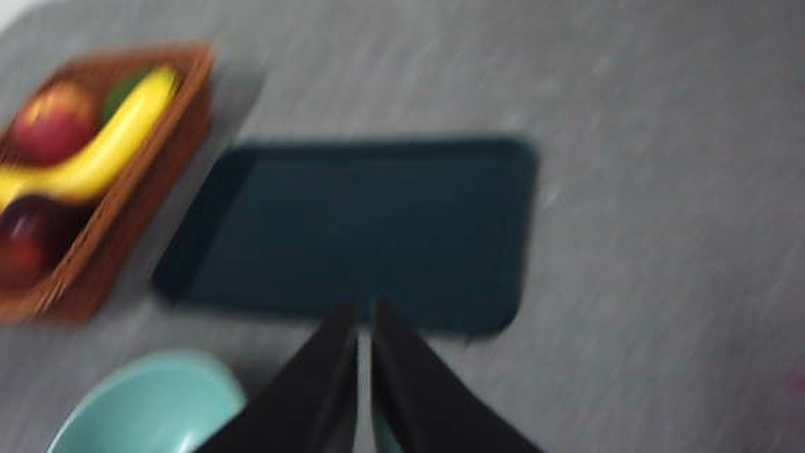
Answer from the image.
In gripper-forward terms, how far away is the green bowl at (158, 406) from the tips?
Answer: Approximately 19.0 cm.
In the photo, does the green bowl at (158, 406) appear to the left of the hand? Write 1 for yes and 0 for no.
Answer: 1
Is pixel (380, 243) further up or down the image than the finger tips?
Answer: Up.
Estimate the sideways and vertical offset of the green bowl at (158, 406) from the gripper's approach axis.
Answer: Left: 11.6 cm, down: 18.9 cm.
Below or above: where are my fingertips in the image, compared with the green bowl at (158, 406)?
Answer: Above.
